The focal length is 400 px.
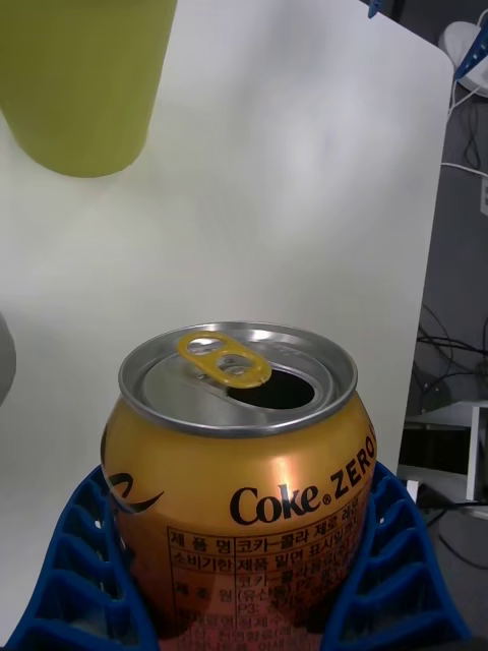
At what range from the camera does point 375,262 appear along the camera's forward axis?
22.36 inches

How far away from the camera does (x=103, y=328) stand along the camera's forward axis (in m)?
0.427

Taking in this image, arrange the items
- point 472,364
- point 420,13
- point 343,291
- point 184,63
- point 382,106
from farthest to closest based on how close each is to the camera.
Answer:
point 420,13, point 472,364, point 382,106, point 184,63, point 343,291

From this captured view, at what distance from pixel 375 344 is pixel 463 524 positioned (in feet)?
4.313

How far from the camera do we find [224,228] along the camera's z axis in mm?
511

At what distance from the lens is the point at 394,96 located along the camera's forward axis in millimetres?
696

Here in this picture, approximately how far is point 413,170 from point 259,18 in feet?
1.166

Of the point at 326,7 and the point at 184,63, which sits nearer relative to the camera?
the point at 184,63

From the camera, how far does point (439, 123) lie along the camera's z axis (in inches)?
27.91

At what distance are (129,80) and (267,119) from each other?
0.283 m

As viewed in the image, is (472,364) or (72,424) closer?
(72,424)

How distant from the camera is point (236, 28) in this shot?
62.7cm

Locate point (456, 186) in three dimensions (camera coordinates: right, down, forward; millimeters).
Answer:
(1026, -674, 1894)

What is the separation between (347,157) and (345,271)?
0.200m

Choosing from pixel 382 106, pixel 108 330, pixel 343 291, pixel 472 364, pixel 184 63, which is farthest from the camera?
pixel 472 364

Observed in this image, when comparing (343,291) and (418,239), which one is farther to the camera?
(418,239)

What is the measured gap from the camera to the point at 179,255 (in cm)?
48.0

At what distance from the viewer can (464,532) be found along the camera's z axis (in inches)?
56.52

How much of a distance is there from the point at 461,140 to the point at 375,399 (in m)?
2.051

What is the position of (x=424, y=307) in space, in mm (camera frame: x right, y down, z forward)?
(739, -81, 1616)

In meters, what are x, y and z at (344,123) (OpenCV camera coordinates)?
(0.163, -0.327, 0.636)

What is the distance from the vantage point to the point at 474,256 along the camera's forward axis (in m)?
1.788

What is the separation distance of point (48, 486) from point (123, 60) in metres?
0.383
